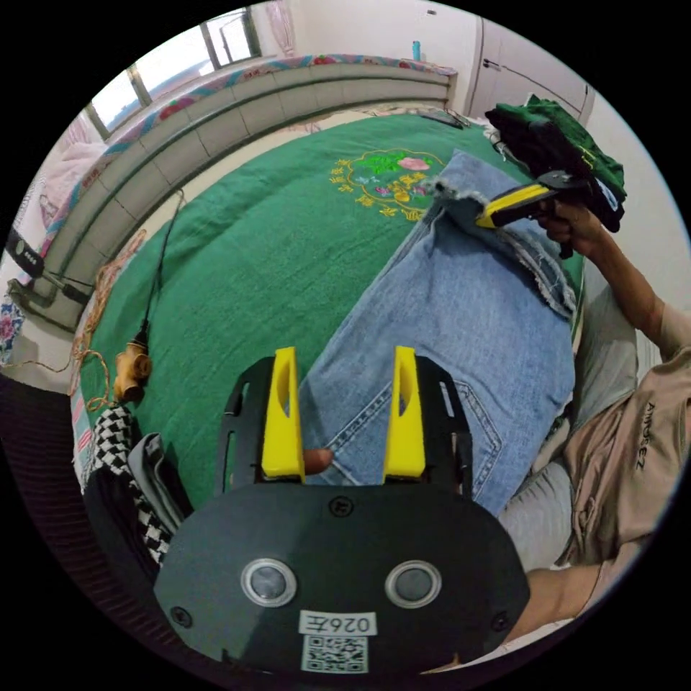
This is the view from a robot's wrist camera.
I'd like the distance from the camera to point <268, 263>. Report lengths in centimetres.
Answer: I'd say 31.8 cm.
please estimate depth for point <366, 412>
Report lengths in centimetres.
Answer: 23.8 cm, roughly.
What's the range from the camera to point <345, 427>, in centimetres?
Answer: It's roughly 23.3 cm from the lens.
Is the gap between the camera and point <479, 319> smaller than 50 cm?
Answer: yes
